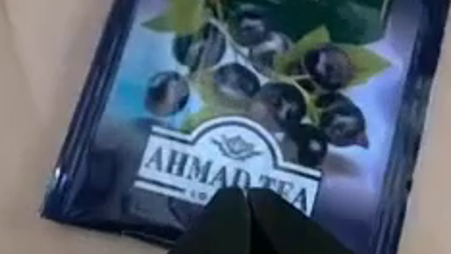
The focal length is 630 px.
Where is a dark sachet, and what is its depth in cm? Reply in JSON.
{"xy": [263, 72], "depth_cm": 12.0}
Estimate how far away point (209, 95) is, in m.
0.120
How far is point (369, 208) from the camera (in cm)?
11.2
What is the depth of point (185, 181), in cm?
11.6
